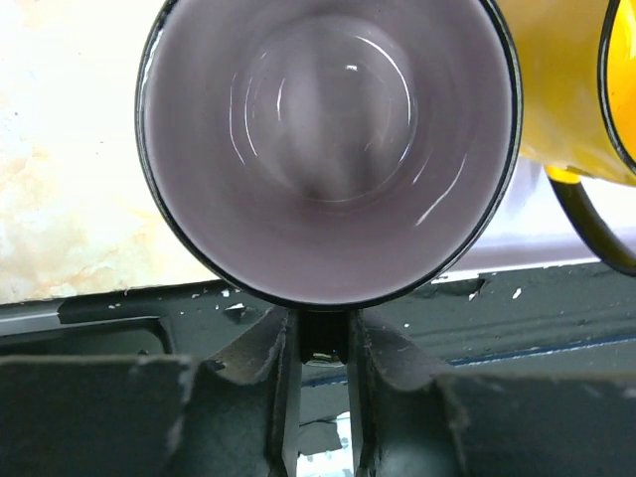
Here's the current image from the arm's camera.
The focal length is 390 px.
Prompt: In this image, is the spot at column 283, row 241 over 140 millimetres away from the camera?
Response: Nope

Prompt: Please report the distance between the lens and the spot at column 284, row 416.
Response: 61 millimetres, roughly.

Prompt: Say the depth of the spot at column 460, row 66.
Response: Somewhere near 94 millimetres.

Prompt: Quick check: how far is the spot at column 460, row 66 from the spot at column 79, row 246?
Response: 177 millimetres or so.

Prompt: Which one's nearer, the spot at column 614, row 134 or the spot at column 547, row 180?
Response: It's the spot at column 614, row 134.

